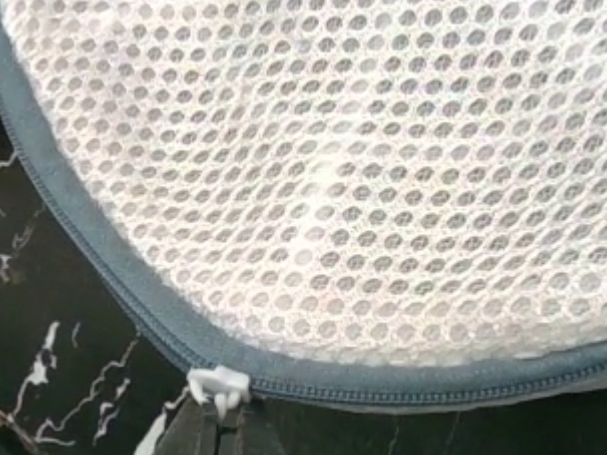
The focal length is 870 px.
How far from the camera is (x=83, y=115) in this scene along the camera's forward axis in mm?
159

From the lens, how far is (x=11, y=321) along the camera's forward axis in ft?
1.154

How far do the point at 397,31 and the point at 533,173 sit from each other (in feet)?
0.116

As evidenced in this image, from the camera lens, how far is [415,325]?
5.08 inches

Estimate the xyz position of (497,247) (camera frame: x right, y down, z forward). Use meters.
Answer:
(0.029, 0.003, 0.133)

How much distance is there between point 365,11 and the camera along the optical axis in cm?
15.5

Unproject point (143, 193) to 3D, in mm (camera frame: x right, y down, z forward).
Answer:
(-28, -6, 153)

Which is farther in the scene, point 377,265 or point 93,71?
point 93,71

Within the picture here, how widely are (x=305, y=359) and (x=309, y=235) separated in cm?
2.1

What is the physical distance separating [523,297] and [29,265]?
271 mm

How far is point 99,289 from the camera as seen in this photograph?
0.334 meters

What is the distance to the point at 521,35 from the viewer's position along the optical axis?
5.68 inches

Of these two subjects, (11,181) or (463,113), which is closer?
(463,113)

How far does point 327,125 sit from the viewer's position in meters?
0.150

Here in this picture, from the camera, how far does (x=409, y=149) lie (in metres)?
0.145

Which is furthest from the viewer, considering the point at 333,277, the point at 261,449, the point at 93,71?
the point at 93,71

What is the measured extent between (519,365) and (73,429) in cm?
23.8

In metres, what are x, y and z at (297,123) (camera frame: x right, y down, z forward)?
(-0.001, -0.018, 0.153)

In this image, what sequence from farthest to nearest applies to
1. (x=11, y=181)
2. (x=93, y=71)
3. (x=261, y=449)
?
(x=11, y=181) > (x=93, y=71) > (x=261, y=449)

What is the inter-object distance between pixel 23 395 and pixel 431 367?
25.3 cm

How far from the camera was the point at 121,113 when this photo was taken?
15.9cm

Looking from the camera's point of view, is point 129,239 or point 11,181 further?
point 11,181

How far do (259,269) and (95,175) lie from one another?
1.42 inches
